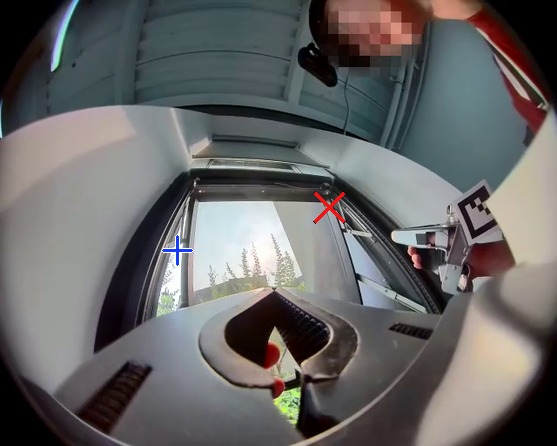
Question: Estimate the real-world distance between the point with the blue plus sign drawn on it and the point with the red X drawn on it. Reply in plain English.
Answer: About 27.4 inches, straight-line.

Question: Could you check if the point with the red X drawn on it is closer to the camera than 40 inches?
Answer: Yes

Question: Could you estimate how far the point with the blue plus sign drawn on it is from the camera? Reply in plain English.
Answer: Maybe 14.8 inches.

